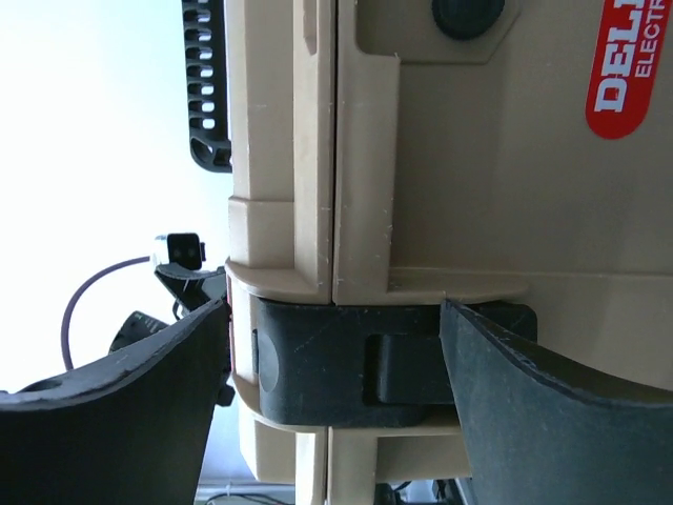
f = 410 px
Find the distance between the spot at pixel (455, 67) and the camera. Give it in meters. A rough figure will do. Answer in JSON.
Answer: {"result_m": 0.15}
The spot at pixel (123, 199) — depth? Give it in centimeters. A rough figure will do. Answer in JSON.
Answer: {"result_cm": 69}
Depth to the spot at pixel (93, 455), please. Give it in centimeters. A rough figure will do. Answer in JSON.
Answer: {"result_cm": 7}
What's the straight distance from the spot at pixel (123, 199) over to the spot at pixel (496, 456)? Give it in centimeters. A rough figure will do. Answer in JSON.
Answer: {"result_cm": 73}
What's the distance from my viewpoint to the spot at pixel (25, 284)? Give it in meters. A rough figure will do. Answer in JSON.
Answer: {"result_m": 0.72}
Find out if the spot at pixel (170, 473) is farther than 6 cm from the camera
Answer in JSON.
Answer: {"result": true}
